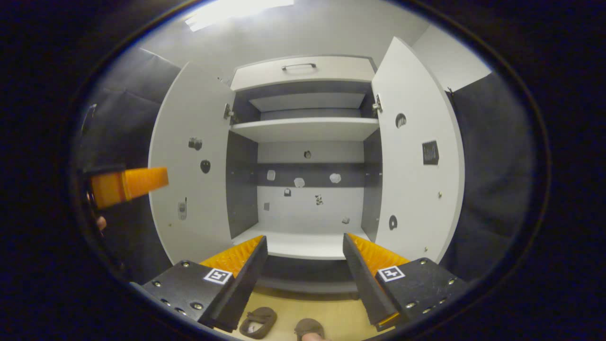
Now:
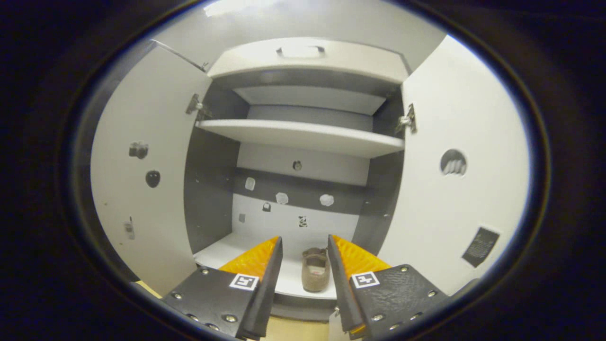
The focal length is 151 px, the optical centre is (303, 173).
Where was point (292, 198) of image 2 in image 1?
[307, 181]
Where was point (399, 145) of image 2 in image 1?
[375, 123]
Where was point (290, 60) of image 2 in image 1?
[293, 76]
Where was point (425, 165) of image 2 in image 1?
[392, 131]
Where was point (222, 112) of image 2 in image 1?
[244, 118]
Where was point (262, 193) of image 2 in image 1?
[282, 181]
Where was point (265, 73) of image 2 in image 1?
[276, 87]
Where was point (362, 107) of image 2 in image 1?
[349, 103]
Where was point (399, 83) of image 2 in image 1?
[370, 81]
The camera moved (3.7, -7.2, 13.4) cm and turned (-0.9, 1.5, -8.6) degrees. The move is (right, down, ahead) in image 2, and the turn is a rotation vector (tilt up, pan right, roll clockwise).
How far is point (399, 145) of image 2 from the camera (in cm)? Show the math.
Match in image 1: (375, 123)
Lens distortion: too large to triangulate
Estimated depth ≈ 23.7 cm
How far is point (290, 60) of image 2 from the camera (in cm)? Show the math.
Match in image 1: (293, 76)
Lens distortion: too large to triangulate
Estimated depth ≈ 23.9 cm
